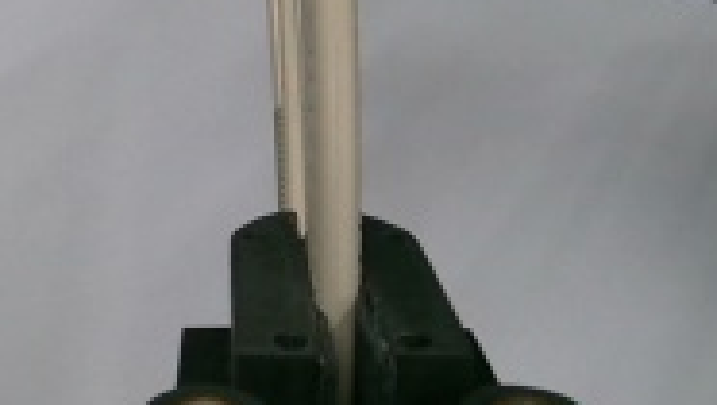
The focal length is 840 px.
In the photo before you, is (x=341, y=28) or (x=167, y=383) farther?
(x=167, y=383)

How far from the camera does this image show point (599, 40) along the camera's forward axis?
48.8 centimetres

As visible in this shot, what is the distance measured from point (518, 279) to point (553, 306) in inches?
0.68

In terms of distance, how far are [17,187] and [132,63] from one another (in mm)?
102

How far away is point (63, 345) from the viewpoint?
29.7 cm

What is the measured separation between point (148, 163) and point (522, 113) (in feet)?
0.613

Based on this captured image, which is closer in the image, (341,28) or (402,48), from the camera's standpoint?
(341,28)

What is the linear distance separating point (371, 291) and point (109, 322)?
0.241m

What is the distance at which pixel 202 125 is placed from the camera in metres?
0.396

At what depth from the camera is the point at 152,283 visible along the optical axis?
1.063 feet

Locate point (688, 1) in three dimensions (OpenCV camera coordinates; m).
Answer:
(0.190, -0.117, 0.529)

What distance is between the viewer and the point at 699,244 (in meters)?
0.384

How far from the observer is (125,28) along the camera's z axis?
1.449 feet

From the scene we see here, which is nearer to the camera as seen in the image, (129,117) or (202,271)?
(202,271)

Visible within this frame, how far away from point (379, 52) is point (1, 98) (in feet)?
0.646

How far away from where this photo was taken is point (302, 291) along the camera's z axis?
91 mm

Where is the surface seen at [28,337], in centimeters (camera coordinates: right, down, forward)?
(-12.3, 5.0, 29.7)

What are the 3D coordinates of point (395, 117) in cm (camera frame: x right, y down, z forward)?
(1.6, -4.1, 42.0)

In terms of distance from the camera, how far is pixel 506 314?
0.341 metres

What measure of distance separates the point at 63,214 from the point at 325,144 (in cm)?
28.3

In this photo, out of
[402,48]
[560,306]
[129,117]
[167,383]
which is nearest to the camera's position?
[167,383]

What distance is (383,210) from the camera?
37.3 centimetres

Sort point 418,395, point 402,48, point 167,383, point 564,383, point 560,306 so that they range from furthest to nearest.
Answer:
point 402,48 > point 560,306 > point 564,383 > point 167,383 > point 418,395
